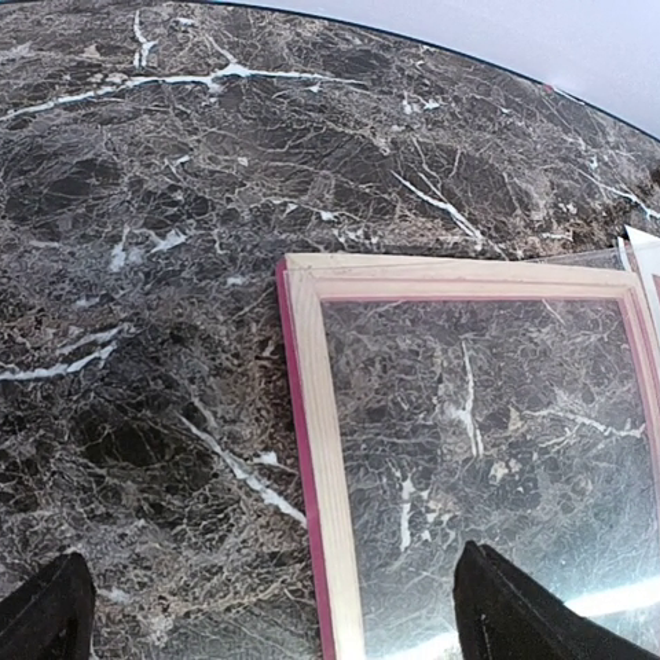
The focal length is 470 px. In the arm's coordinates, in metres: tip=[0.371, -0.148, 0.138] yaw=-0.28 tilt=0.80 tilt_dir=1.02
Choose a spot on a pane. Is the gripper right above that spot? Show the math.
Pane: at (491, 418)
Going straight down, the gripper lands at: (203, 534)
Error right in the image ≈ 0.173 m
Error up in the image ≈ 0.057 m
Image right, in the arm's axes = (cos(yaw), sin(yaw)) = (cos(-0.28), sin(-0.28)) = (0.961, -0.276)
Image up, in the arm's axes = (-sin(yaw), cos(yaw)) = (0.276, 0.961)
Move = error right × image right + error up × image up = 0.173 × (0.961, -0.276) + 0.057 × (0.276, 0.961) = (0.182, 0.007) m
Goal = tip + move = (0.371, -0.148) + (0.182, 0.007) = (0.553, -0.141) m
Length of the move = √(0.182² + 0.007²) = 0.182 m
Lined up (within 0.02 m)? 0.182 ≥ 0.02, so no
